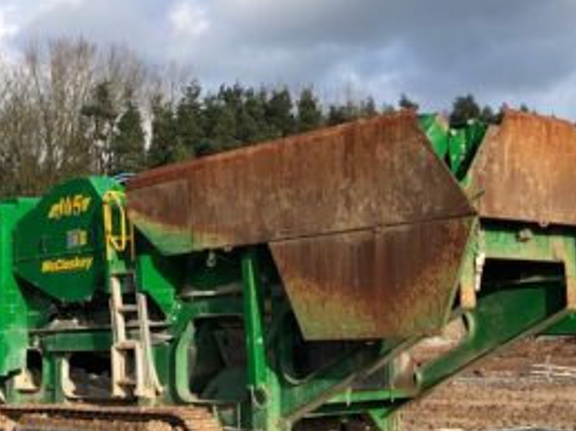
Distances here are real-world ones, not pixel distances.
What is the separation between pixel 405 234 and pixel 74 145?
134 ft

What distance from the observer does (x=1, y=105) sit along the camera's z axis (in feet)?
157

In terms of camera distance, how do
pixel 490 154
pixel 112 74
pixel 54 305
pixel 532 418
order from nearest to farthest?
pixel 490 154
pixel 54 305
pixel 532 418
pixel 112 74

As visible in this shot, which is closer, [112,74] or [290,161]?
[290,161]

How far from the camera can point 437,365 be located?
10627mm

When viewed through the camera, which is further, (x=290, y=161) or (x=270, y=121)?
(x=270, y=121)

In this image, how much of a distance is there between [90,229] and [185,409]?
2201 millimetres

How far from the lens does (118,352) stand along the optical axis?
35.4 ft

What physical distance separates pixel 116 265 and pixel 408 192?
11.6ft

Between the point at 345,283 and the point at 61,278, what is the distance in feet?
13.2

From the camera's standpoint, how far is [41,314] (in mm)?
12327

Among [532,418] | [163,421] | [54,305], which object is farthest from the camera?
[532,418]

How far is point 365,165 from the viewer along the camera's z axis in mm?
8582

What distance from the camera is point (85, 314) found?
1181cm

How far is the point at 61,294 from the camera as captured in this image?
11.7m

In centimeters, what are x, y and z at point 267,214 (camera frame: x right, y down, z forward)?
(-16, -1, 927)

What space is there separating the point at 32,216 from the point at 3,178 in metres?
34.8

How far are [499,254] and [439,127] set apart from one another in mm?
1075

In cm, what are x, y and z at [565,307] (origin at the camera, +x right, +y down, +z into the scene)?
(231, 77, 962)

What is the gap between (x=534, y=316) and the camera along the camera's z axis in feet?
33.0

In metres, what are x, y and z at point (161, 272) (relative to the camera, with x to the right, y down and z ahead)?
(-1.17, 0.53, 10.61)

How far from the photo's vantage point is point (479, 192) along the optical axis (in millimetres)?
8235
